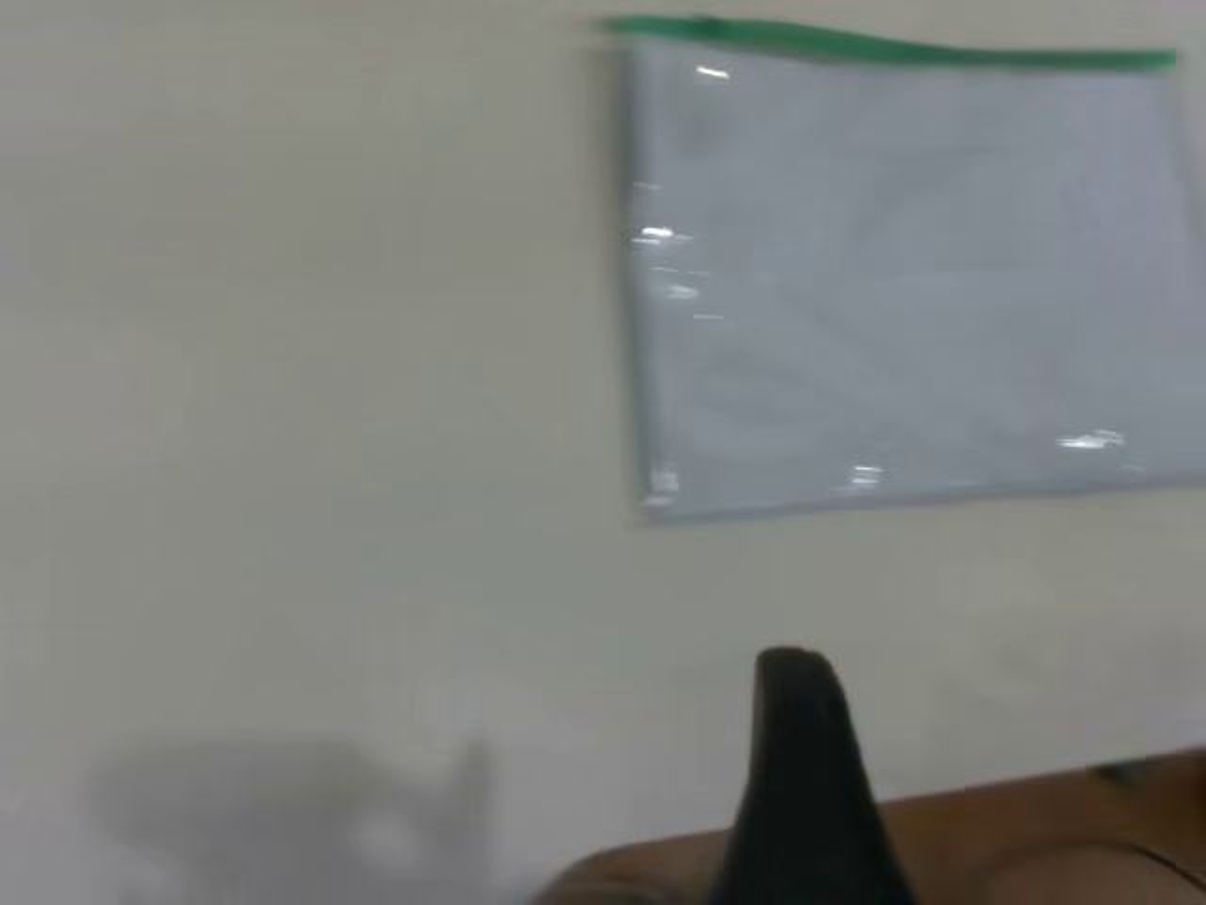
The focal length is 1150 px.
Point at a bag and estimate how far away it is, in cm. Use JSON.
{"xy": [905, 281], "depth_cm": 55.6}
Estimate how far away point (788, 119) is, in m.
0.560
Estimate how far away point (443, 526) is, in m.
0.476
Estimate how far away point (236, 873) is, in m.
0.427
